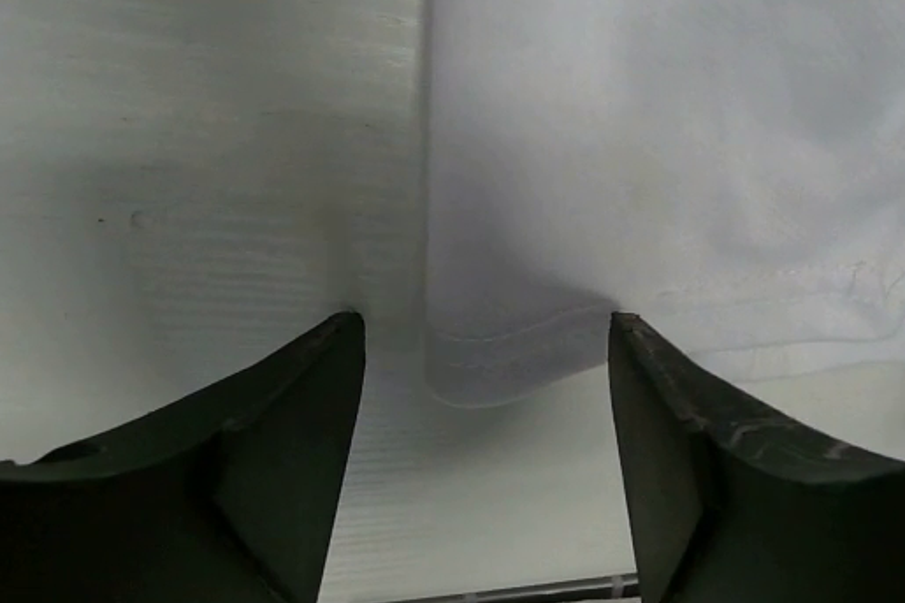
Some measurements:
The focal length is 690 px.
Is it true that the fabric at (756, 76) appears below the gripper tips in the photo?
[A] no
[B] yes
[A] no
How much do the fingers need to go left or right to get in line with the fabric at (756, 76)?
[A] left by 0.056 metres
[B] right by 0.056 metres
[B] right by 0.056 metres
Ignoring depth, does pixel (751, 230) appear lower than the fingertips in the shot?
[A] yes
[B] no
[B] no
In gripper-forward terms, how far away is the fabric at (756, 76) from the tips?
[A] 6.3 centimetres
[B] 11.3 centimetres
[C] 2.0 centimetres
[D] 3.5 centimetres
[D] 3.5 centimetres
